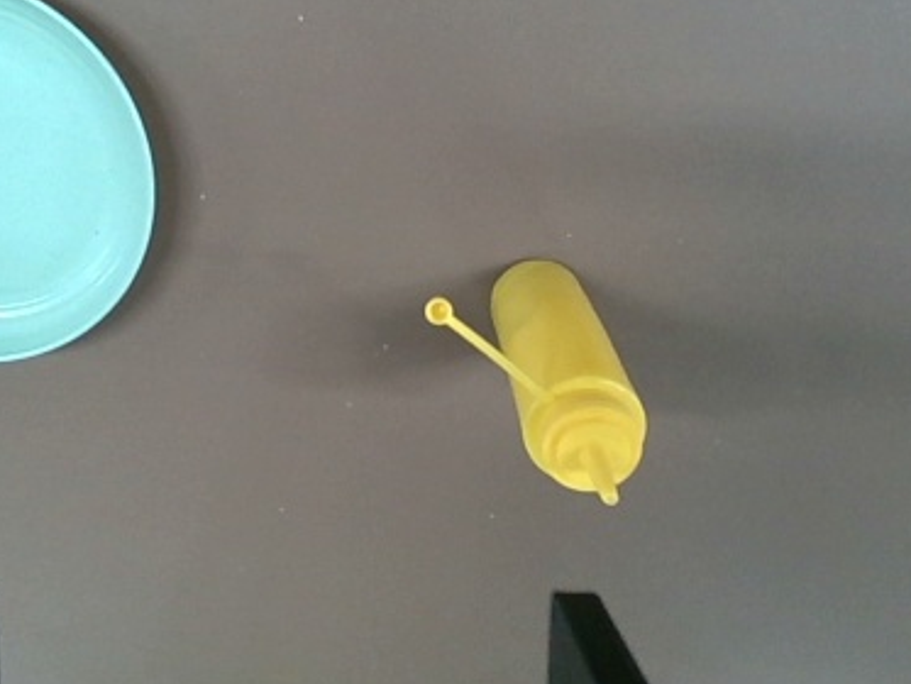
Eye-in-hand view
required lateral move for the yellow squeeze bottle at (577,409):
right
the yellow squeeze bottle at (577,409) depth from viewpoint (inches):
14.0
